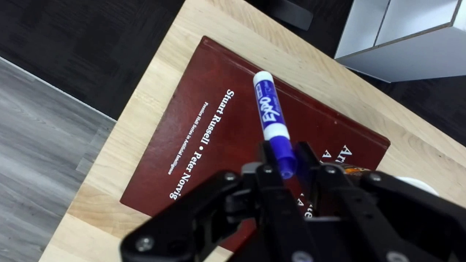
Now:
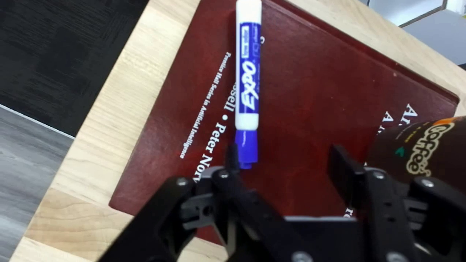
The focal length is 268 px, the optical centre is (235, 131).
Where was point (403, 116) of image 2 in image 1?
[339, 154]
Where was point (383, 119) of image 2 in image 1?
[323, 155]
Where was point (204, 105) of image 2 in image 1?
[186, 139]
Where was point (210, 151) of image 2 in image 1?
[189, 170]
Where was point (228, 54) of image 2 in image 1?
[206, 103]
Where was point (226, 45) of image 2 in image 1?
[204, 97]
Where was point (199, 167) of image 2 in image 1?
[180, 181]
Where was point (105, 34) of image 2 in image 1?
[134, 21]
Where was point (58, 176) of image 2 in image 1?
[89, 175]
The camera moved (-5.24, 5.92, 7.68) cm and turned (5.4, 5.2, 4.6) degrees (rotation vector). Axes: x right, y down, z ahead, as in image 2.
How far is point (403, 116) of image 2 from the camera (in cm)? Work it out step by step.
In image 1: (339, 154)
Lens distortion: small
With the camera's turn undone = (339, 154) rotated by (-5.4, -5.2, -4.6) degrees = (315, 171)
Disparity in x = 315 − 403 = -88 px
Pixels from centre = 315 − 235 = 80 px
Depth = (focal length × move right − pixels from centre × move ahead) / disparity = (268 × (-5.24) − 80 × 7.68) / (-88) = (-1404.32 − 614.4) / (-88) = -2018.72 / (-88) = 22.9 cm
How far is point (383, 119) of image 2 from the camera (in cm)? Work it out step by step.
In image 1: (323, 155)
Lens distortion: small
With the camera's turn undone = (323, 155) rotated by (-5.4, -5.2, -4.6) degrees = (300, 174)
Disparity in x = 300 − 383 = -83 px
Pixels from centre = 300 − 235 = 65 px
Depth = (focal length × move right − pixels from centre × move ahead) / disparity = (268 × (-5.24) − 65 × 7.68) / (-83) = (-1404.32 − 499.2) / (-83) = -1903.52 / (-83) = 22.9 cm
